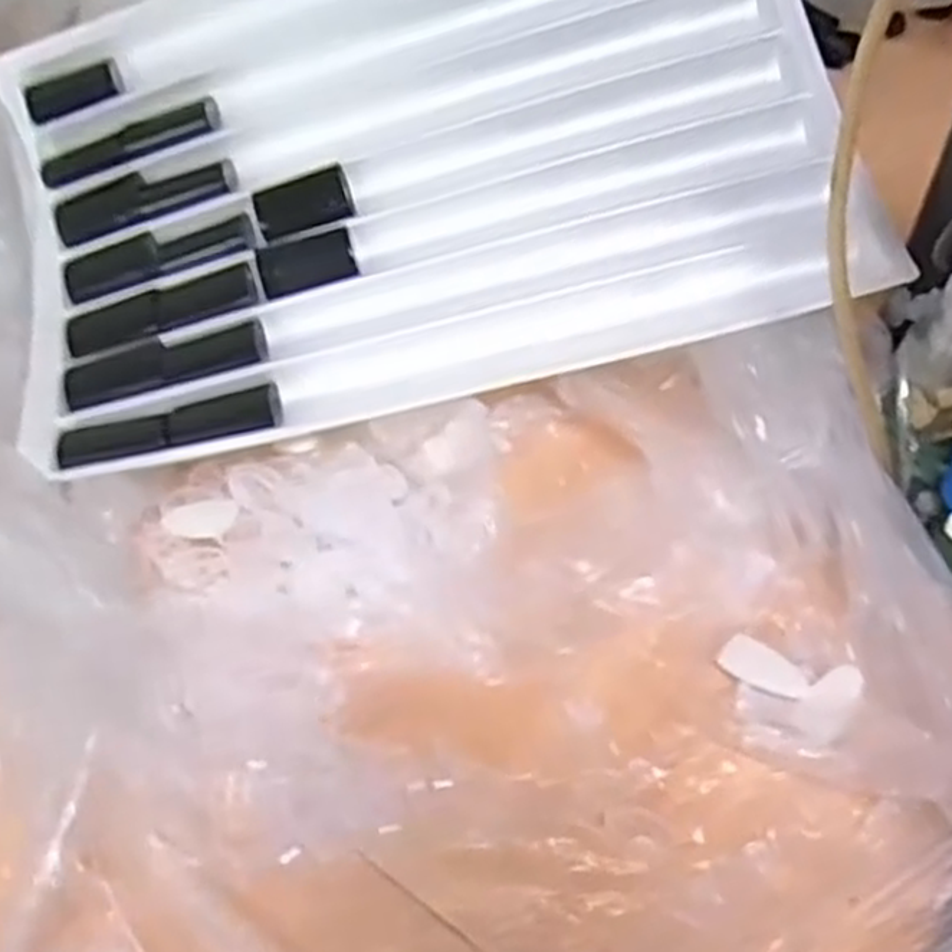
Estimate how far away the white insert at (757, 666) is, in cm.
48.8
